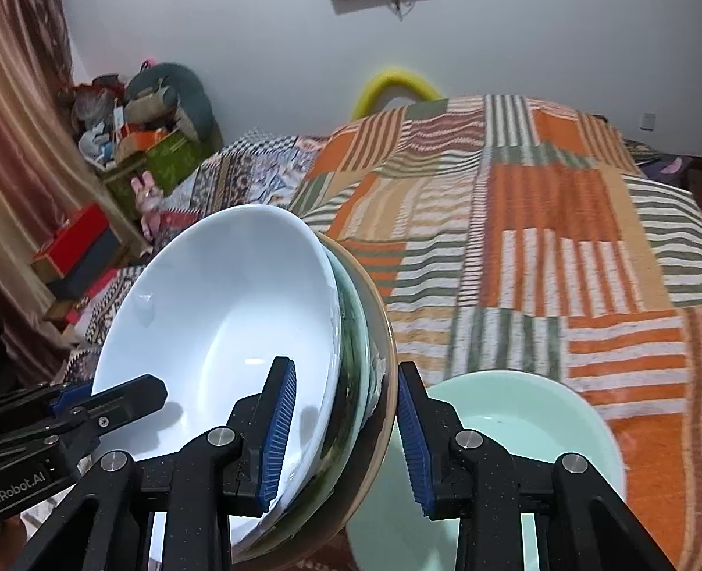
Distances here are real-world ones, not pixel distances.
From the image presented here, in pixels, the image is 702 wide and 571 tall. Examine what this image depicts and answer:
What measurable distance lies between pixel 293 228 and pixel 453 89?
156.2 centimetres

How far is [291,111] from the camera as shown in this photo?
5.138 ft

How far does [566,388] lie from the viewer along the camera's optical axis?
22.5cm

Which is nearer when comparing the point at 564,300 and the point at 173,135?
the point at 564,300

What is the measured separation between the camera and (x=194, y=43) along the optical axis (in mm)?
1343

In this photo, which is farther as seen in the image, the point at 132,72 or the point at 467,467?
the point at 132,72

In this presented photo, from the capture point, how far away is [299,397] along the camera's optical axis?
0.142 metres

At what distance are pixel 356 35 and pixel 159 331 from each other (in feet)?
5.071

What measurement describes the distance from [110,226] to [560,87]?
1.870 metres

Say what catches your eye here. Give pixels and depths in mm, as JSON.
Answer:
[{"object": "pale green bowl", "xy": [535, 421], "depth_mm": 227}, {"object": "green-patterned dish", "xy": [357, 362], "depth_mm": 105}]

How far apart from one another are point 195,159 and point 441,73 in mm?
1215

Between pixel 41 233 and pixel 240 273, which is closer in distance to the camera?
pixel 240 273

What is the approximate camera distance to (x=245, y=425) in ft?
0.272

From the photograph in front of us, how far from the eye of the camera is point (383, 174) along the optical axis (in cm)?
60.0

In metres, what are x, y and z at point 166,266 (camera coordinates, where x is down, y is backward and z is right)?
(-0.009, -0.166, -0.093)

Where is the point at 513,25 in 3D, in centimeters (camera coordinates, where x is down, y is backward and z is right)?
(-107.0, -108.7, 68.1)

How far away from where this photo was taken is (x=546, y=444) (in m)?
0.213

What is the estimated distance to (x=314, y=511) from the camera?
0.088 metres
